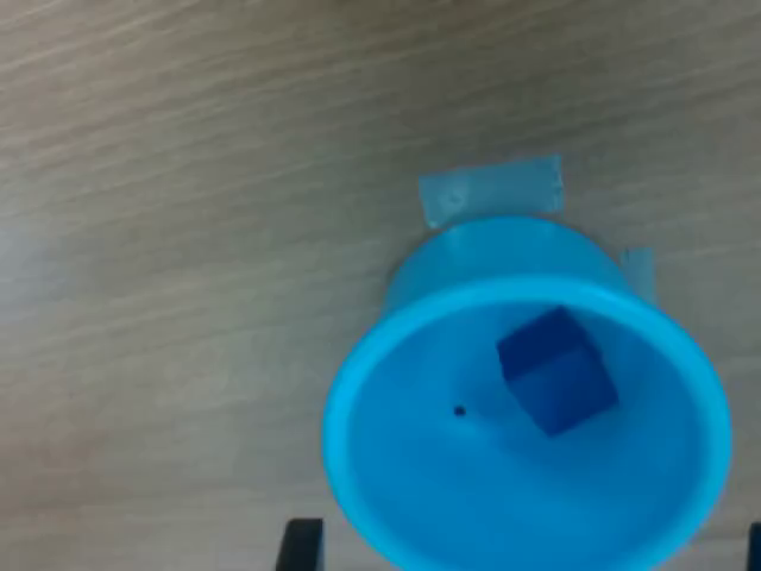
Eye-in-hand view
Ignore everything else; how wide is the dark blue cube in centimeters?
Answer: 3.0
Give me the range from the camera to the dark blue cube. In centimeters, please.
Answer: 21.6
